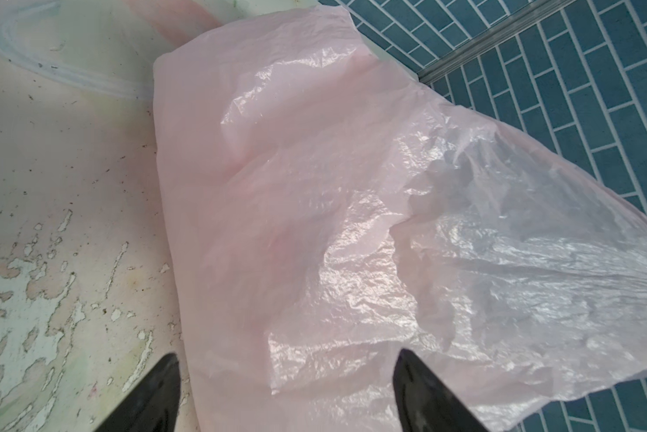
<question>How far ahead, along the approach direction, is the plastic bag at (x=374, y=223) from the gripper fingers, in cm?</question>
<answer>7.8 cm</answer>
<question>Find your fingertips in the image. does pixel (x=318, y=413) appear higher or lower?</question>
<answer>lower</answer>
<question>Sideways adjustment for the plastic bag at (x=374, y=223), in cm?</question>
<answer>5.1 cm to the right</answer>
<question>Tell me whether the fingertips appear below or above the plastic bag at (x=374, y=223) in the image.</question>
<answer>below</answer>
